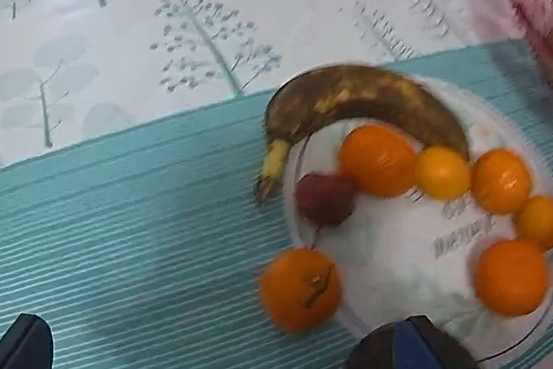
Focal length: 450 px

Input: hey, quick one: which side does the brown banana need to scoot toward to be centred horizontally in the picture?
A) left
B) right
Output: A
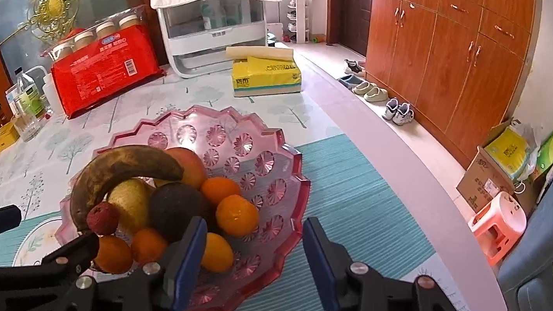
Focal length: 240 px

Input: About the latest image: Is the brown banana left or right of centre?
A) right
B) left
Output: B
